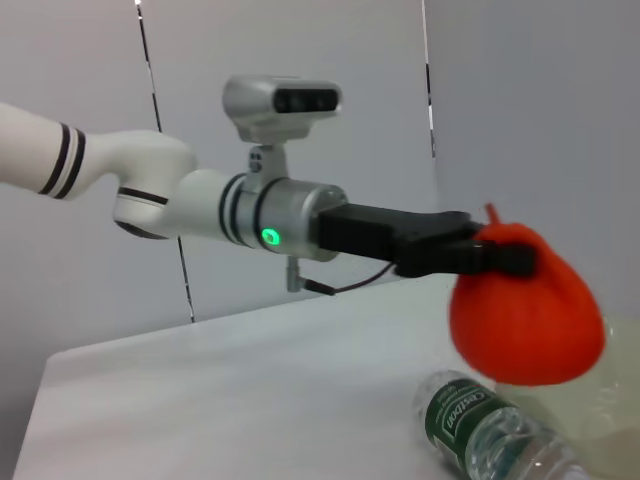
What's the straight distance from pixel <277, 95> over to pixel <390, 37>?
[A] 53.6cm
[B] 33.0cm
A

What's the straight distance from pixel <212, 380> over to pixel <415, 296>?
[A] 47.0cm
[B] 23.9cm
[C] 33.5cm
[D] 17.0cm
C

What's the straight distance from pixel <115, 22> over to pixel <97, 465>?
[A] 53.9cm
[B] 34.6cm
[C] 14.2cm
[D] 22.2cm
A

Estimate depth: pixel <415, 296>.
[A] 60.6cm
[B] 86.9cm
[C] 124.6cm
B

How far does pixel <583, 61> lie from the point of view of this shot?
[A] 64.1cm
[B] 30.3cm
A

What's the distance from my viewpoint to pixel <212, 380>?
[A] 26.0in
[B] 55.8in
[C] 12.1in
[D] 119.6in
A

